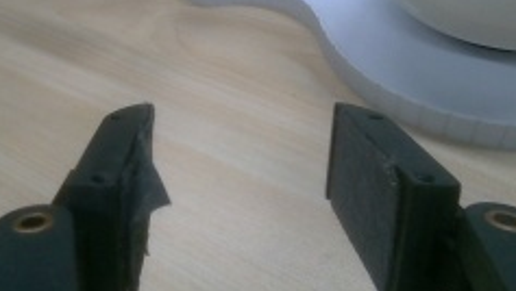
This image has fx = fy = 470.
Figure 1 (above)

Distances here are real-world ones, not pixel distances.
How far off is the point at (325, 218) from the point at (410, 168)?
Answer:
That's roughly 11.7cm.
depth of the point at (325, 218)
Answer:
Around 19.3cm.
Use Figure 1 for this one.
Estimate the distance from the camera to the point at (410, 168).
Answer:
7.9cm, roughly.
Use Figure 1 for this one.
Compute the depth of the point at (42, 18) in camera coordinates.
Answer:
Close to 28.9cm.
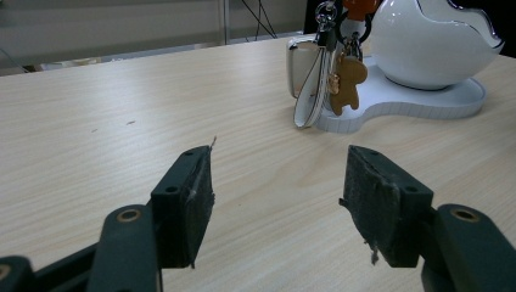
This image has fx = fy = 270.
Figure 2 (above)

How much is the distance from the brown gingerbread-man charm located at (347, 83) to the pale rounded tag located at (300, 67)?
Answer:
I'd say 4.2cm.
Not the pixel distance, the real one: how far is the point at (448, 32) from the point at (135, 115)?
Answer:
Just about 31.6cm.
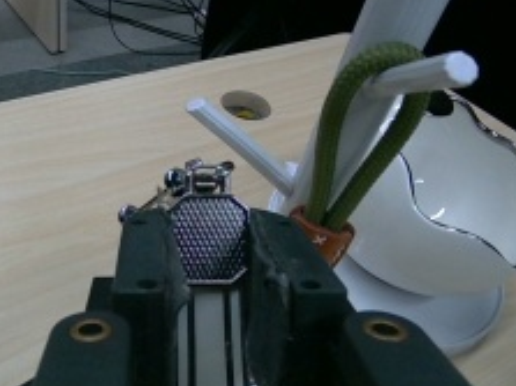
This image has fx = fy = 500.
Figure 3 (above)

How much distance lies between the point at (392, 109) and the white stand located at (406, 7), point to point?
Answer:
I get 3.1cm.
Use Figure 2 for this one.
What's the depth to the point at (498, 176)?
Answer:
21.2cm.
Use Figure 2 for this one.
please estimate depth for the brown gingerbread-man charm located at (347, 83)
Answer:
It's 22.3cm away.
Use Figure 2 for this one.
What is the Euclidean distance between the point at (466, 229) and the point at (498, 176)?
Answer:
Just about 21.3cm.
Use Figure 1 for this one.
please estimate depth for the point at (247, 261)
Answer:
Somewhere near 18.8cm.
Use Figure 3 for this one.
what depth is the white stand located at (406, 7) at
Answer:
It's about 14.2cm away.
